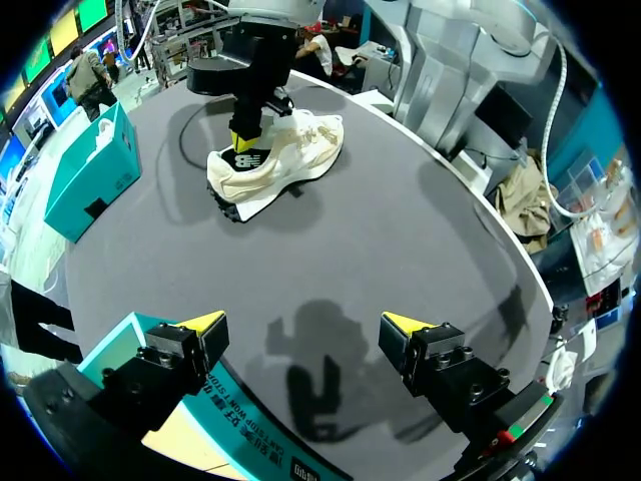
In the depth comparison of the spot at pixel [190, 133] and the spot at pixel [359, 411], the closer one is the spot at pixel [359, 411].
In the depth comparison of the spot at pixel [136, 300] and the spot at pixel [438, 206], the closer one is the spot at pixel [136, 300].
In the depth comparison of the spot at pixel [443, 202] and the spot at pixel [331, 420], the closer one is the spot at pixel [331, 420].
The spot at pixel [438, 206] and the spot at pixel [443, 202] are 2.2 cm apart.
